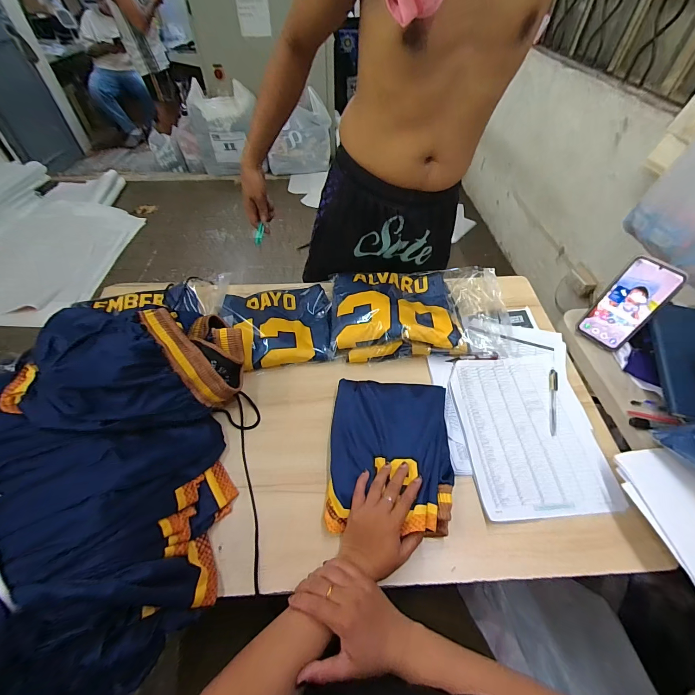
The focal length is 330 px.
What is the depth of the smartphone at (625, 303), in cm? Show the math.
Edges: (667, 264), (593, 342)
Physical size across the line of sight ≈ 19.0 cm
Size in the image = sqrt((667 - 593)^2 + (342 - 264)^2) = 108 px
Depth = focal length * physical size / size in the image = 330 * 19.0 / 108 = 58.1 cm
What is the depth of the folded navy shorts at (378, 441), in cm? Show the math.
Edges: (404, 383), (405, 534)
Physical size across the line of sight ≈ 24.0 cm
Size in the image = sqrt((405 - 404)^2 + (534 - 383)^2) = 151 px
Depth = focal length * physical size / size in the image = 330 * 24.0 / 151 = 52.5 cm
